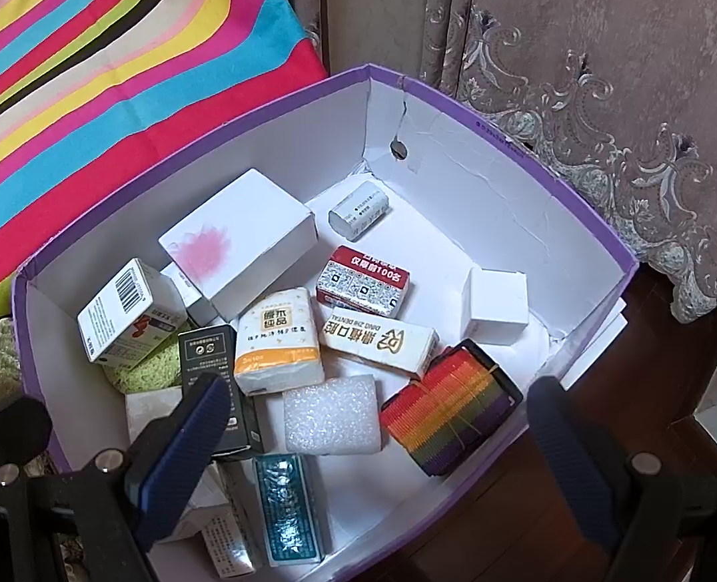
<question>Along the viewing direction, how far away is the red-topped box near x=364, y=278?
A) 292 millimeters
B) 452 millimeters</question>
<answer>A</answer>
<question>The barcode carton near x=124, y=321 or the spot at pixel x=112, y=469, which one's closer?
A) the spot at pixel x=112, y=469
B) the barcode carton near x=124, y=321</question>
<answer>A</answer>
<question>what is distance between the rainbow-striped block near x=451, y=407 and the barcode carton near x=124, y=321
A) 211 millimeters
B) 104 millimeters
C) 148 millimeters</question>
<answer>A</answer>
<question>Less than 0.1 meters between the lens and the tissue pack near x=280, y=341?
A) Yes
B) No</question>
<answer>B</answer>
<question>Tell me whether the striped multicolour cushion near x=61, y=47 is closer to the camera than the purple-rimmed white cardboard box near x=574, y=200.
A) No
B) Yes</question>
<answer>A</answer>
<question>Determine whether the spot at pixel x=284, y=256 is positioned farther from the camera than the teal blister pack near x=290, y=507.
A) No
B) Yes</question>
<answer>B</answer>
